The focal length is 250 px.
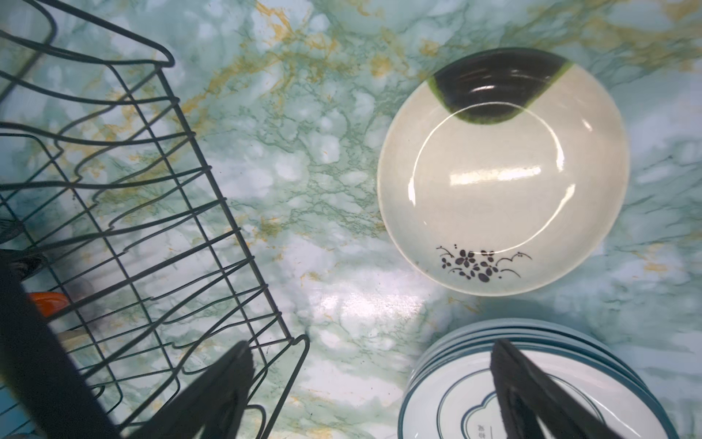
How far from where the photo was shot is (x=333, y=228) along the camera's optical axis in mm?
216

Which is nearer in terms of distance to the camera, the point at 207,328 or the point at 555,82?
the point at 555,82

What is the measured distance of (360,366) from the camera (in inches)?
9.66

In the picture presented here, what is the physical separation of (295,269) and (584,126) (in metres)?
0.240

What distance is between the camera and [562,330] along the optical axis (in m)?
0.166

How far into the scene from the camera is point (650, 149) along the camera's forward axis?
151 millimetres

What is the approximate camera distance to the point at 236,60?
202 millimetres

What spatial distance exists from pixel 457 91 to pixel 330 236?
144 mm

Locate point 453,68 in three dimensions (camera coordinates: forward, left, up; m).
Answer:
(0.150, -0.050, 0.083)

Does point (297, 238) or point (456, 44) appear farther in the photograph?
point (297, 238)

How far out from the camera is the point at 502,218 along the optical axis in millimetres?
179

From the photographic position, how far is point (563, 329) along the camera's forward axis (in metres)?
0.167

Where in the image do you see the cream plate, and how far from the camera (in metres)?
(501, 171), 0.172 metres

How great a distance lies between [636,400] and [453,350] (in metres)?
0.108

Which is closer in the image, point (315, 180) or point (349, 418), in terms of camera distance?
point (315, 180)

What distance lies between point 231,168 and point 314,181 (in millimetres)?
85

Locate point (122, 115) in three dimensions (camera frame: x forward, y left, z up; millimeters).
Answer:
(243, 247, 91)

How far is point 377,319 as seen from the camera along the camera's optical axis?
0.748ft
